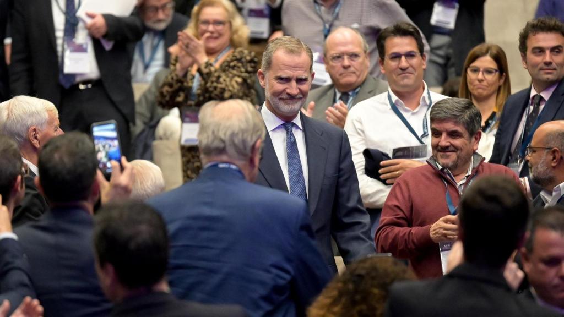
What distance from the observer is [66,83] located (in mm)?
14836

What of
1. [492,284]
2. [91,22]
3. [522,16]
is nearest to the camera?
[492,284]

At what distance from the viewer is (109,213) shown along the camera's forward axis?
584 cm

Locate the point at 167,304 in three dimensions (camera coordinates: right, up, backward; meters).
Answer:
(-0.32, -0.41, -5.69)

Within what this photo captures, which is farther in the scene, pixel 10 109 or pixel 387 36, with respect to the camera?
pixel 387 36

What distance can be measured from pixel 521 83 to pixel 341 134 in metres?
9.27

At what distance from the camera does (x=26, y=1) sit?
14.9m

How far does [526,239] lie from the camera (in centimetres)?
723

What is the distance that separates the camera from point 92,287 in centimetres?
702

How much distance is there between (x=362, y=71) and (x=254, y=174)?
19.4ft

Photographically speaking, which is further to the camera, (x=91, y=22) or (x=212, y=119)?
(x=91, y=22)

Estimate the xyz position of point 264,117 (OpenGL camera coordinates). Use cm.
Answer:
(-9, 20, -1011)

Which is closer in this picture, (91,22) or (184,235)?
(184,235)

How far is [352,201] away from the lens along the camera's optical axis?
32.3ft

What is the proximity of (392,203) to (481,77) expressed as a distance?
375 cm

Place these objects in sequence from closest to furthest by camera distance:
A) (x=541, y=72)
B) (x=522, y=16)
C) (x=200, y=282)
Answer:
(x=200, y=282)
(x=541, y=72)
(x=522, y=16)

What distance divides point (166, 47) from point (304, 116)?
24.1ft

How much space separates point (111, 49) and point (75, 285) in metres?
8.15

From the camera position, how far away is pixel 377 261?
621cm

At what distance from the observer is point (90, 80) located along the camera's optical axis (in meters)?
15.0

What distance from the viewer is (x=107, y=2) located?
1505 centimetres

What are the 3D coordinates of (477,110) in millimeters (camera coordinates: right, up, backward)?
(992, 245, -10336)

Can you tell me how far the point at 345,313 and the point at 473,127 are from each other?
430 cm
